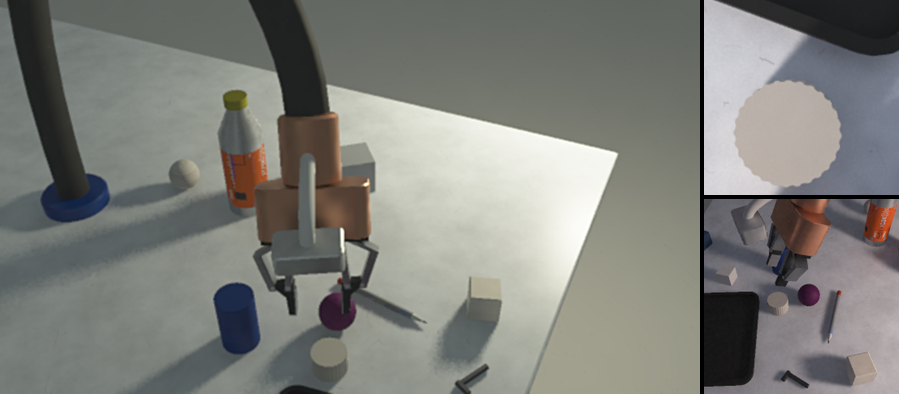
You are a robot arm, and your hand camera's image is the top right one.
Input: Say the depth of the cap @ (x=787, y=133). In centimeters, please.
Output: 15.2
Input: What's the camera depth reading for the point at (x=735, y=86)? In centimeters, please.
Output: 17.7
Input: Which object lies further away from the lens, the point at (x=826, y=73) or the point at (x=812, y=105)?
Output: point at (x=826, y=73)
